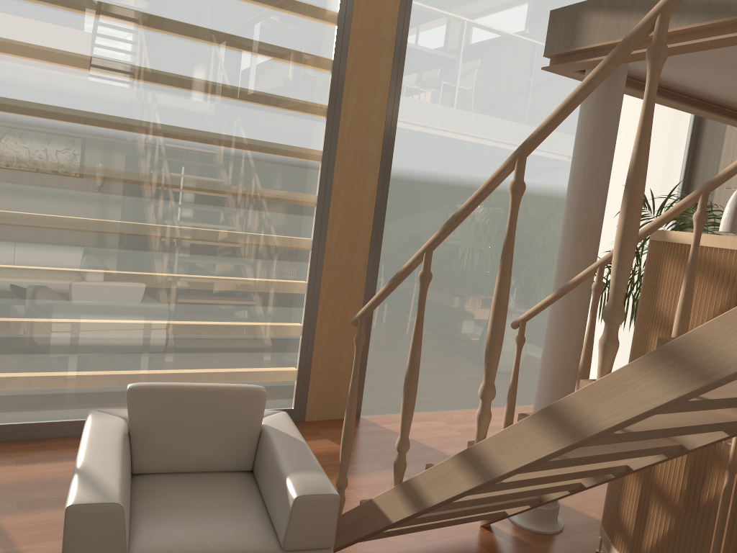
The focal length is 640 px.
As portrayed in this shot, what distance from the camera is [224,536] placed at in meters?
2.21

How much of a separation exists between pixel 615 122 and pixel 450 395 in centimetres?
277

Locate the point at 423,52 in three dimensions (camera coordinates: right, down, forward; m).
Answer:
(0.40, -1.63, 4.64)

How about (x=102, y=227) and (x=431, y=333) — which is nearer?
(x=102, y=227)

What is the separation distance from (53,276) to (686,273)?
128 inches

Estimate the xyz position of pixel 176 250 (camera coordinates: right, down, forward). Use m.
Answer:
(-1.20, -0.16, 3.98)

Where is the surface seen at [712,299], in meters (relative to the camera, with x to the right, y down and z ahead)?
(1.37, 0.09, 2.54)

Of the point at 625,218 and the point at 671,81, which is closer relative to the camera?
the point at 625,218

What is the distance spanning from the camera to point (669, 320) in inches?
109

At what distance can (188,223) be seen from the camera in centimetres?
399

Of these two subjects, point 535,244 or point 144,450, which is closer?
point 144,450

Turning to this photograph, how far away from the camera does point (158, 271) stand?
3.94 meters

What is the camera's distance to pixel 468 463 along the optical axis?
2.03 meters

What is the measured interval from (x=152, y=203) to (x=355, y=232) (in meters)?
1.42

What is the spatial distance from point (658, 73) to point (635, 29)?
0.14 meters

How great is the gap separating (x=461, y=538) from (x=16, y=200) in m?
2.98

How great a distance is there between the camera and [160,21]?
3.73 metres

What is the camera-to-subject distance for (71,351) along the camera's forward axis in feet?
12.4

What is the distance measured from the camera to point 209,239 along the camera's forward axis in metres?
4.07

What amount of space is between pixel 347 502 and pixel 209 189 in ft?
6.76

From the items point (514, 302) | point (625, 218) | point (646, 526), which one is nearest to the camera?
point (625, 218)

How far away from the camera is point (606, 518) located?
10.4 feet

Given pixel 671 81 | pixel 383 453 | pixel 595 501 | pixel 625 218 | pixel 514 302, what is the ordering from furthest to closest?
pixel 514 302 > pixel 383 453 > pixel 595 501 > pixel 671 81 > pixel 625 218
